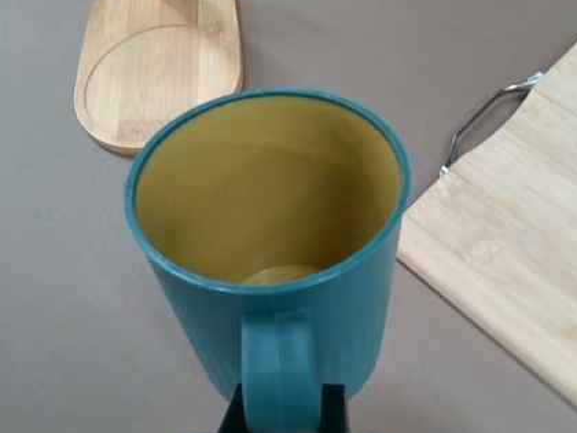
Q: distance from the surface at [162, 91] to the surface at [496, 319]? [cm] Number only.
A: 30.0
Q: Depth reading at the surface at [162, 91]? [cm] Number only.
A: 42.9
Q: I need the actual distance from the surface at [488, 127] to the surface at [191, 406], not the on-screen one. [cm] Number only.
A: 27.3
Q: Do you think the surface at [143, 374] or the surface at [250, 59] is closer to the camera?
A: surface at [143, 374]
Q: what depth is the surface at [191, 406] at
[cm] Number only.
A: 31.9
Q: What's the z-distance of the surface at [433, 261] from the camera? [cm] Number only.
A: 31.8
